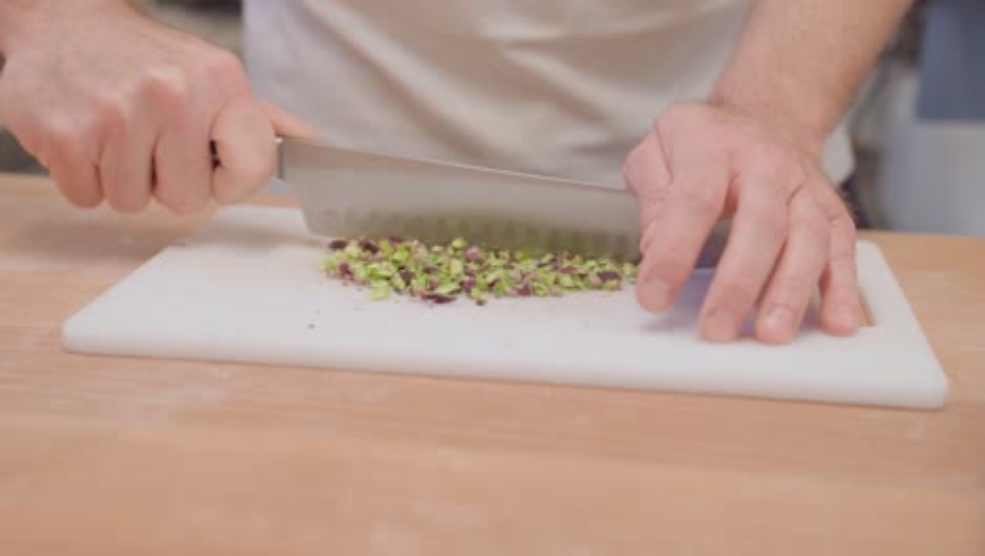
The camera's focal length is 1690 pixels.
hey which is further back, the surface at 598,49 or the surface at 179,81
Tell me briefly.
The surface at 598,49, I'd say.

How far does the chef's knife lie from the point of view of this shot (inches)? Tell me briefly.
I'd estimate 32.1 in.

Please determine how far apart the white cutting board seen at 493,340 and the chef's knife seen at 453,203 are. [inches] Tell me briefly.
Roughly 4.7 in.

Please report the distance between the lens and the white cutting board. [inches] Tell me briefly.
Depth: 28.1 in.

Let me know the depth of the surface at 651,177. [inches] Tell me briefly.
Its depth is about 30.5 in.

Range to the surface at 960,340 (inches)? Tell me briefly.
Roughly 29.4 in.

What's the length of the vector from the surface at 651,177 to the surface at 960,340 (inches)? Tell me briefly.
Around 6.1 in.

